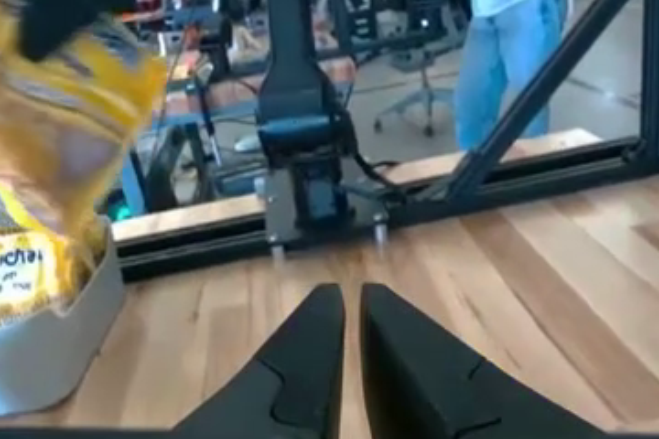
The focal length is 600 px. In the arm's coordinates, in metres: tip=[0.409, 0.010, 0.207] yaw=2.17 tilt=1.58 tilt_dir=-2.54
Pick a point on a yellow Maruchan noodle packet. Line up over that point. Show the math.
Yellow Maruchan noodle packet: pixel (28, 123)
Going straight down, the gripper lands: below the picture
Gap right in the picture ≈ -0.138 m
Gap up in the picture ≈ 0.180 m
Picture right, in the arm's axes = (cos(yaw), sin(yaw)) = (cos(2.17), sin(2.17)) = (-0.564, 0.826)
Picture up, in the arm's axes = (-sin(yaw), cos(yaw)) = (-0.826, -0.564)
Move = gap right · picture right + gap up · picture up = -0.138 · (-0.564, 0.826) + 0.180 · (-0.826, -0.564) = (-0.071, -0.216) m
New position = tip + move = (0.409, 0.010) + (-0.071, -0.216) = (0.338, -0.206) m
Length of the move = √((-0.071)² + (-0.216)²) = 0.227 m
Lined up before the move (within 0.02 m)? 0.227 ≥ 0.02, so no
